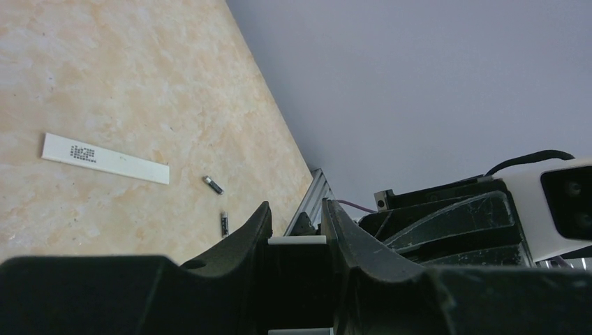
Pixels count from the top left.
1. how much further back is point (552, 142) compared to point (79, 29)
13.2 inches
2. Need depth of point (285, 36) from the camera.
30.7 inches
3. How far back from the lens is point (301, 213)?
29.1 inches
4. How far is point (5, 144) from point (10, 217)?
2.8 inches
5. how far away is point (539, 175) from the camera in this shot
7.5 inches
6. Point (10, 217) is how far from the camera?
10.6 inches
